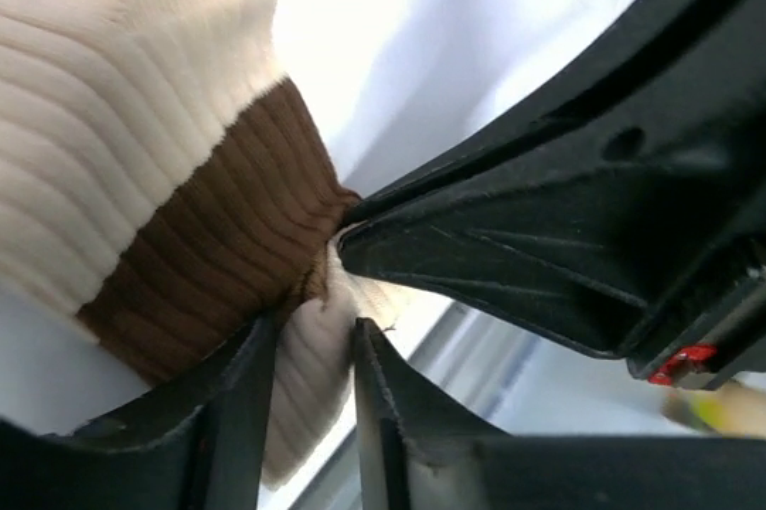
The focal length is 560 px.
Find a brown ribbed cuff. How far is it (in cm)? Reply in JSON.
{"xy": [225, 251], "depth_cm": 13.7}
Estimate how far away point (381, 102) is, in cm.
18.2
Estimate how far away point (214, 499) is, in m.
0.072
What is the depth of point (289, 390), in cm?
15.0
